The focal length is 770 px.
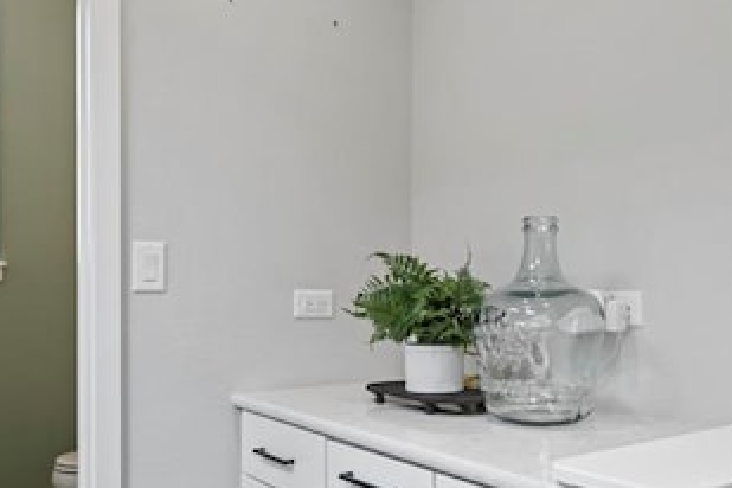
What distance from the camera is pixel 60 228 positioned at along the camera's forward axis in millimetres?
3467

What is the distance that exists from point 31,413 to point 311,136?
195 cm

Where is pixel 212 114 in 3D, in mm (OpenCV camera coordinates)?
(-399, -338, 2121)

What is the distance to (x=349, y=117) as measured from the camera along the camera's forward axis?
237cm

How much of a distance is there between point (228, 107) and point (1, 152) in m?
1.63

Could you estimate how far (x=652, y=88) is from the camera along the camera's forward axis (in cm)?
170

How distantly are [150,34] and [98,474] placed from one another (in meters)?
1.09

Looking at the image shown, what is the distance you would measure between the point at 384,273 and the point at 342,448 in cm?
85

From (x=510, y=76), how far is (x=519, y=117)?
12 cm

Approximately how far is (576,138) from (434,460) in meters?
0.95

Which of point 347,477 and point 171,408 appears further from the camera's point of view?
point 171,408

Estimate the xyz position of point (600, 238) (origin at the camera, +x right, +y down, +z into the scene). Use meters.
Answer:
(0.57, -0.01, 1.81)

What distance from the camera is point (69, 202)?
3491mm

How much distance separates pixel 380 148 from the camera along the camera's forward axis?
243cm

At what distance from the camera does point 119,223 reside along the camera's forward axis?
6.38 ft

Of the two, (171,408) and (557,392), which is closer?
(557,392)

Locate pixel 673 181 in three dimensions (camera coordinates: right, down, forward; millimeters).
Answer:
(677, -138, 1639)

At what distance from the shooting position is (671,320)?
5.33 ft

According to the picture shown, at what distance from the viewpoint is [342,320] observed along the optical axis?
91.6 inches

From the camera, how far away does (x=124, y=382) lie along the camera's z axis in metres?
1.95

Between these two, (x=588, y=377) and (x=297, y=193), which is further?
(x=297, y=193)
